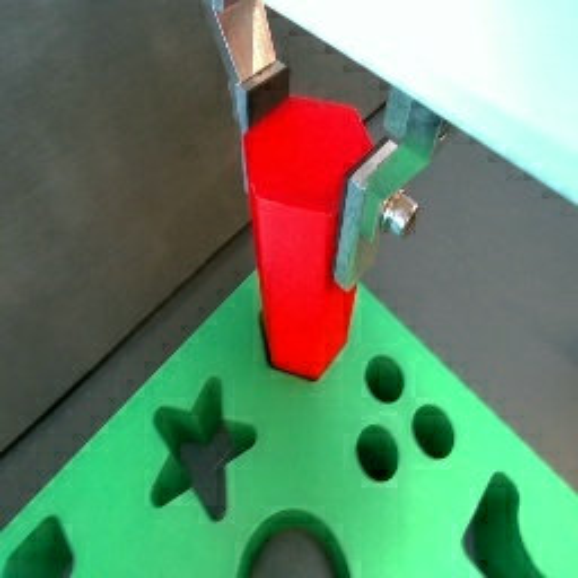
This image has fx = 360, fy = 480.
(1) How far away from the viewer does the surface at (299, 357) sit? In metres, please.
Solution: The camera is 0.179 m from the surface at (299, 357).
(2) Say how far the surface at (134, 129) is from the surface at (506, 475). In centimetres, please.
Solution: About 27.5 cm apart.
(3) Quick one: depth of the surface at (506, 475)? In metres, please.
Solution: About 0.174 m from the camera.
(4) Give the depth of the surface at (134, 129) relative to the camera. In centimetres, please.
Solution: Roughly 24.7 cm from the viewpoint.
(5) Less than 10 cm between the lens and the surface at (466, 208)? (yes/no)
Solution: no
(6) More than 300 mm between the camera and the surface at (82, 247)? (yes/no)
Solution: no
